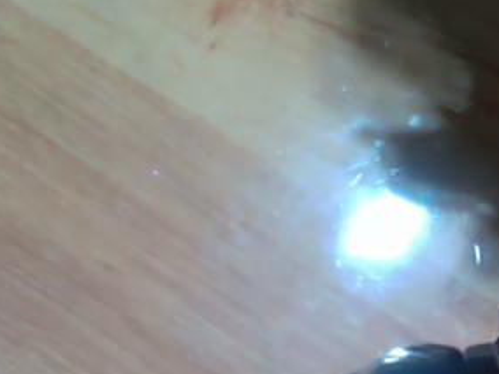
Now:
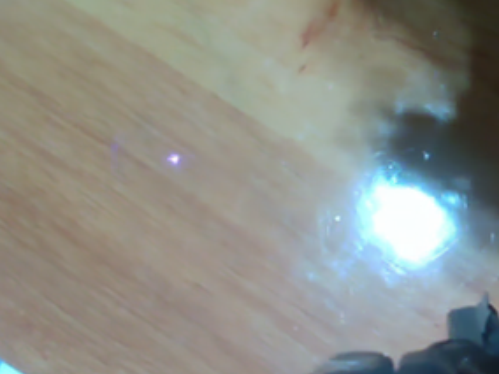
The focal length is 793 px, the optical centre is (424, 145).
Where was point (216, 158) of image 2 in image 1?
[127, 137]
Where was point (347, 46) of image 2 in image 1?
[257, 23]
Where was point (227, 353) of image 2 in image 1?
[139, 334]
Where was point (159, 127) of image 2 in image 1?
[68, 105]
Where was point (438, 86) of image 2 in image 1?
[349, 63]
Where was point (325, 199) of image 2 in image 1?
[237, 177]
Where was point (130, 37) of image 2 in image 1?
[39, 15]
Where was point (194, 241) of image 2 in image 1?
[104, 221]
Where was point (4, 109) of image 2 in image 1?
out of view
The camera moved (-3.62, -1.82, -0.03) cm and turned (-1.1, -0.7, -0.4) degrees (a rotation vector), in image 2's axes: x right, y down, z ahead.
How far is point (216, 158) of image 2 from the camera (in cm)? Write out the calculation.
In image 1: (127, 137)
Lens distortion: small
With the camera's turn undone = (127, 137) rotated by (1.1, 0.7, 0.4) degrees = (138, 120)
Disparity in x = 138 - 216 = -78 px
Pixels from centre = 138 - 424 = -286 px
Depth = (focal length * move right - pixels from centre * move ahead) / disparity = (793 * (-3.62) - (-286) * (-0.03)) / (-78) = (-2870.66 - 8.58) / (-78) = -2879.24 / (-78) = 36.9 cm
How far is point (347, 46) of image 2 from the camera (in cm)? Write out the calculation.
In image 1: (257, 23)
Lens distortion: small
With the camera's turn undone = (257, 23) rotated by (1.1, 0.7, 0.4) degrees = (267, 7)
Disparity in x = 267 - 347 = -80 px
Pixels from centre = 267 - 424 = -157 px
Depth = (focal length * move right - pixels from centre * move ahead) / disparity = (793 * (-3.62) - (-157) * (-0.03)) / (-80) = (-2870.66 - 4.71) / (-80) = -2875.37 / (-80) = 35.9 cm
